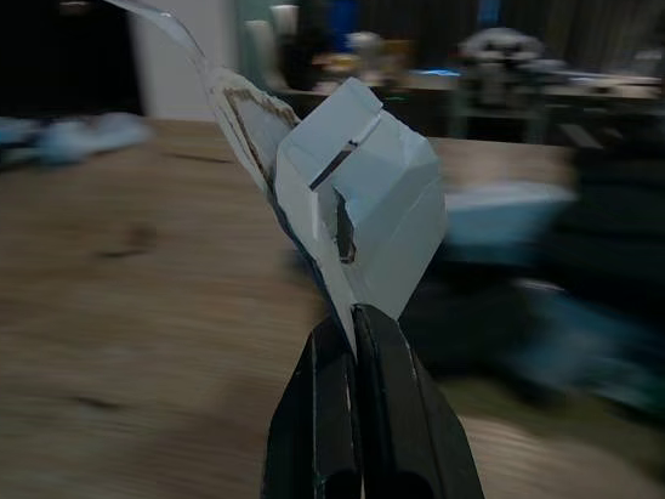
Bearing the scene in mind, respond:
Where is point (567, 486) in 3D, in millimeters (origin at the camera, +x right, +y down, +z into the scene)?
(87, 87, 186)

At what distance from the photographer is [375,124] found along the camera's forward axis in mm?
164

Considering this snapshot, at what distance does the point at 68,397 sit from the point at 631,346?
0.838ft

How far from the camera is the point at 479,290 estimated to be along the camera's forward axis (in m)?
0.258

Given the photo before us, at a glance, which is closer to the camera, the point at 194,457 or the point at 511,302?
the point at 194,457

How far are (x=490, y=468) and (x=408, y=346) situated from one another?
0.443 ft

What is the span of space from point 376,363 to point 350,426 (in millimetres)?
12

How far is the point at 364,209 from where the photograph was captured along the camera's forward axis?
149mm

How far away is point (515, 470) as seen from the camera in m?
0.191

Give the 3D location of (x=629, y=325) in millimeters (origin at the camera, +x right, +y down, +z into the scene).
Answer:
(135, 35, 230)

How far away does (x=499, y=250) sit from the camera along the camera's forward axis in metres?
0.273

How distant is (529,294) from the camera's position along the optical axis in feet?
0.801

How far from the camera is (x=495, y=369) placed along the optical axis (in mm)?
233

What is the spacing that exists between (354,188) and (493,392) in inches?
5.23

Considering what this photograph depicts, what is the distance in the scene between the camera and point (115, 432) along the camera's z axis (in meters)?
0.204

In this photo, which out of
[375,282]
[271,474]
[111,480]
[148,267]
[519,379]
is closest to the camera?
[271,474]

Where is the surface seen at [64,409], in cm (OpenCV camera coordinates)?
(-11.9, 7.1, 21.5)

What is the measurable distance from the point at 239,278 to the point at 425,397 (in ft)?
0.827

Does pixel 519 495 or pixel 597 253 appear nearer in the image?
pixel 519 495

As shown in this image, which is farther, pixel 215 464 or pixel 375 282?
pixel 215 464

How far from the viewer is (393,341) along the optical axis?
0.086 metres

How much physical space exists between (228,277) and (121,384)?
10.5 centimetres

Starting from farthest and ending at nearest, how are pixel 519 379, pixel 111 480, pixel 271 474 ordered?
pixel 519 379 → pixel 111 480 → pixel 271 474
